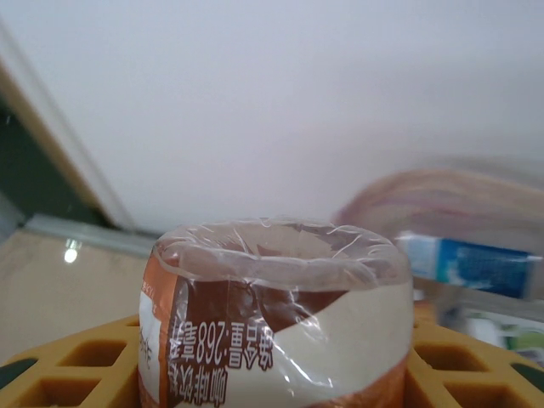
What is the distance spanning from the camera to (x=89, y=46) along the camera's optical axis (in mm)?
478

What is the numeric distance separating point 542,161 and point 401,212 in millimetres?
192

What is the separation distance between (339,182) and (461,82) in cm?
20.2

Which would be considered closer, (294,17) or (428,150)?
(294,17)

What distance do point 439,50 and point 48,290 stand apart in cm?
76.2

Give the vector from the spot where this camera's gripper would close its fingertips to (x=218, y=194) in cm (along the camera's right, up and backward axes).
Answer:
(-9.4, 4.8, -52.2)

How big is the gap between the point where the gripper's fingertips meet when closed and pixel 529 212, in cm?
27.2

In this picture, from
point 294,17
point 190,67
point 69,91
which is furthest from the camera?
point 69,91

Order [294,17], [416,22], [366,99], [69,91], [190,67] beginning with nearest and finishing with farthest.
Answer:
[416,22] < [294,17] < [366,99] < [190,67] < [69,91]

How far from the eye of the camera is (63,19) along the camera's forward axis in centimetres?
46.1

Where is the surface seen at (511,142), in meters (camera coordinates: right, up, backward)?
(0.264, 0.065, -0.363)

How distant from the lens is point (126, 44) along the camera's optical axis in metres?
0.454

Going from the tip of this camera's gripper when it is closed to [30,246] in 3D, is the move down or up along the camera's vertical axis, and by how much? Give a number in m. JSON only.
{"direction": "down", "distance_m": 0.068}

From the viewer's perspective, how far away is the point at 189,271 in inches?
2.41

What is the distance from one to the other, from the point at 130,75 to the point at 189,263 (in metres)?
0.507

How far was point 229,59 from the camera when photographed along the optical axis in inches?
16.34

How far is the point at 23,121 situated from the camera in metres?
0.655

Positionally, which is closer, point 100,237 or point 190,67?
point 190,67

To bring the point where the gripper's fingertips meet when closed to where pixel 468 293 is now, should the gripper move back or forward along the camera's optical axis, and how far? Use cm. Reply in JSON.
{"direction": "forward", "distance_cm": 16.8}

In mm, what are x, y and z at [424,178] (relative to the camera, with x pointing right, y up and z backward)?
(136, 21, -293)

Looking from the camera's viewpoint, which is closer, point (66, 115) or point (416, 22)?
point (416, 22)

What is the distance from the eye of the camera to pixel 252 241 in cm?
7.5

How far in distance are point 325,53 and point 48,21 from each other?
0.403m

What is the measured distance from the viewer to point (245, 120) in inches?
18.65

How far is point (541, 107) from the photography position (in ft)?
1.079

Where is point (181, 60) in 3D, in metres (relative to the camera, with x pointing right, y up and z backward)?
(-0.117, 0.187, -0.441)

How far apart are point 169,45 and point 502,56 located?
374 mm
